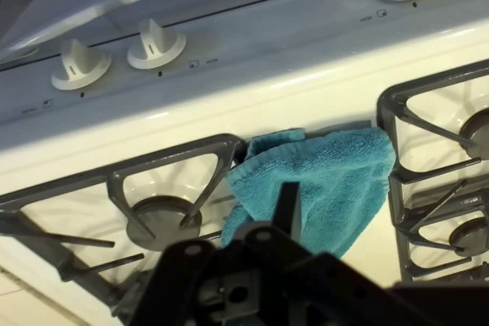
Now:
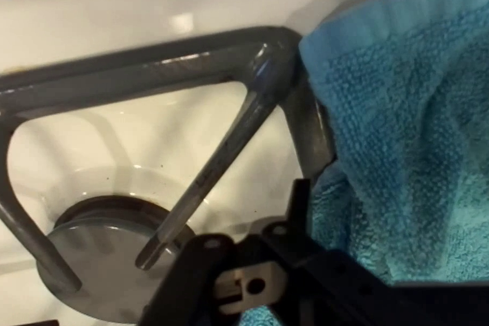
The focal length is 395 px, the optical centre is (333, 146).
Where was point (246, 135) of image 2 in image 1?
[221, 176]
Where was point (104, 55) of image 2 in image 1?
[160, 151]
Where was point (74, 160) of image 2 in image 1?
[136, 183]
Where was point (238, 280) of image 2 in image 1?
on the gripper
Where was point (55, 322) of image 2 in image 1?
[142, 254]
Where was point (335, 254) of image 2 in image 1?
on the gripper
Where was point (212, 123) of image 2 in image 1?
[201, 161]
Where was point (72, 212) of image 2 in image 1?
[138, 206]
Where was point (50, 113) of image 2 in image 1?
[138, 173]
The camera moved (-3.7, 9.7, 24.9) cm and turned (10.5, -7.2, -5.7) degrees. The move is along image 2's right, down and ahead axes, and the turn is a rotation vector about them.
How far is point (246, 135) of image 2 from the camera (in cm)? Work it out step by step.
In image 1: (221, 176)
Lens distortion: small
Corrected for the turn = (221, 176) rotated by (-10.5, 7.2, 5.7) degrees = (265, 240)
Disparity in y = 240 - 135 = 105 px
Pixels from centre = 240 - 146 = 94 px
Depth = (focal length * move down - pixels from centre * move ahead) / disparity = (395 * 9.7 - 94 * 24.9) / 105 = (3831.5 - 2340.6) / 105 = 1490.9 / 105 = 14.2 cm
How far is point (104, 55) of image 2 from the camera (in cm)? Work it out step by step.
In image 1: (160, 151)
Lens distortion: small
Corrected for the turn = (160, 151) rotated by (-10.5, 7.2, 5.7) degrees = (211, 208)
Disparity in y = 208 - 55 = 153 px
Pixels from centre = 208 - 146 = 62 px
Depth = (focal length * move down - pixels from centre * move ahead) / disparity = (395 * 9.7 - 62 * 24.9) / 153 = (3831.5 - 1543.8) / 153 = 2287.7 / 153 = 15.0 cm
